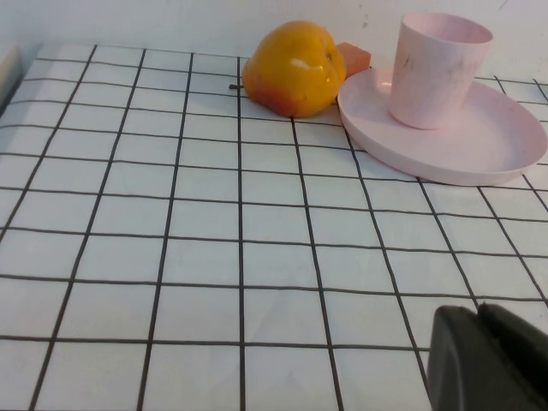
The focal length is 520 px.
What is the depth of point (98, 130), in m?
0.431
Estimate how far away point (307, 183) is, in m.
0.411
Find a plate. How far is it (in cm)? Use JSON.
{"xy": [493, 140], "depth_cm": 49.5}
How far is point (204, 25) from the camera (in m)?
0.553
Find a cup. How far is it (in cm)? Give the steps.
Position in the image: (442, 47)
Opposite edges: (395, 65), (473, 77)
Size in the image = √((473 − 395)² + (77 − 65)²) = 79 px
Actual size ≈ 6.8 cm
Distance = focal length × actual size ÷ size in the image = 520 × 6.8 ÷ 79 = 44.8 cm
